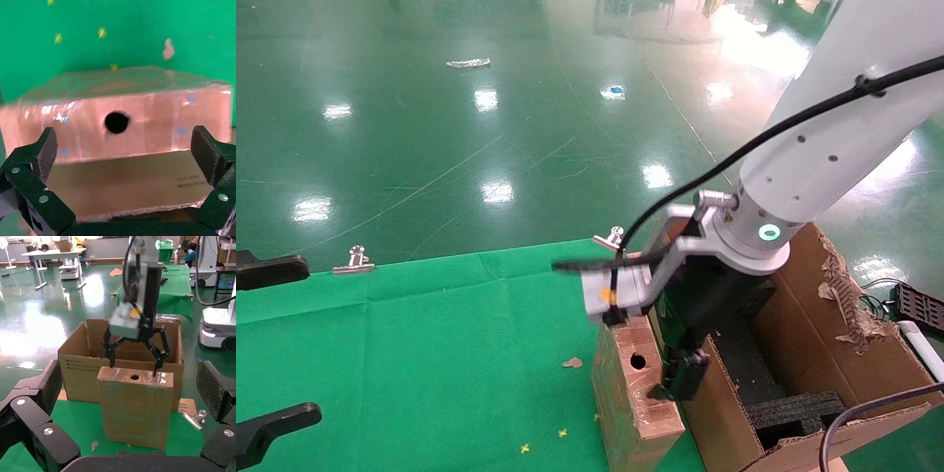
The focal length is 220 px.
The photo places the surface at 23,76 at a depth of 15 inches.
The surface at 190,30 sits 15 inches from the camera.
The z-distance from the camera to the surface at 85,54 is 15 inches.
The range from the camera to the surface at 230,56 is 15 inches.
Looking through the camera, the surface at 23,16 is about 14 inches away.
Straight-line distance, the surface at 190,30 to the surface at 23,76: 12 inches.
